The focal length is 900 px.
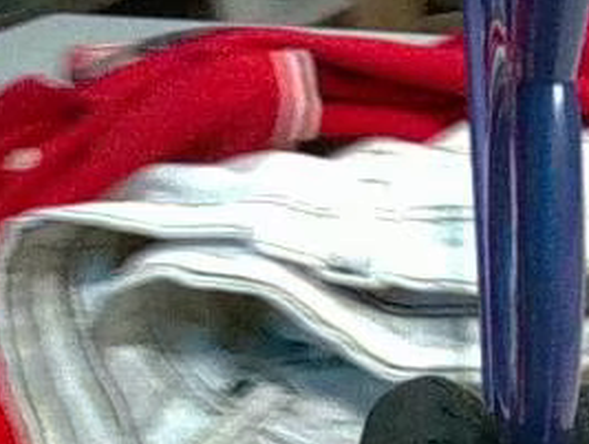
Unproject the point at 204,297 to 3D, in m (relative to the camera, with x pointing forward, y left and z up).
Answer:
(0.286, 0.027, -0.024)

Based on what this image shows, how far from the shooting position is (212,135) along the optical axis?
317 millimetres

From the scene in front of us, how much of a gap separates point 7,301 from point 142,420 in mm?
52

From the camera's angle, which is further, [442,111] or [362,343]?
[442,111]

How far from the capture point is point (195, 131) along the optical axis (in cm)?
31.6

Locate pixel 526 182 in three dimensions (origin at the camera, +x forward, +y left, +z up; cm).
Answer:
(6.5, -1.7, 0.3)

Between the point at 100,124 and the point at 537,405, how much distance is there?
285 millimetres

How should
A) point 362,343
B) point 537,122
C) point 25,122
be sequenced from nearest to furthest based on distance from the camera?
1. point 537,122
2. point 362,343
3. point 25,122

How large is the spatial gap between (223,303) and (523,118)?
0.760 ft

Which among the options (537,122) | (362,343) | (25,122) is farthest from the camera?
(25,122)

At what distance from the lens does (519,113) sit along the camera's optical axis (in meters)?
0.066

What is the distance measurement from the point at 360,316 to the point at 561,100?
19.2 cm

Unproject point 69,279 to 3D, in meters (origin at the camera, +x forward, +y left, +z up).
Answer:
(0.281, 0.066, -0.018)

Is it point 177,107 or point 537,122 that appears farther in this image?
point 177,107

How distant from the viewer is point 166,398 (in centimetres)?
28.4

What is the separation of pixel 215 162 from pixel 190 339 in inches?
2.56

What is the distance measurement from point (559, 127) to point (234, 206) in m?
0.221

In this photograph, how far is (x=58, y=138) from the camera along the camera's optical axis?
0.344m

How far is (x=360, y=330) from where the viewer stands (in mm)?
250

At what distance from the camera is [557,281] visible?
6.5 centimetres

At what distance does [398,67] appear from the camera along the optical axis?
370 millimetres

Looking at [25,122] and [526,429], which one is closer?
[526,429]

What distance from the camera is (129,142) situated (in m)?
0.317
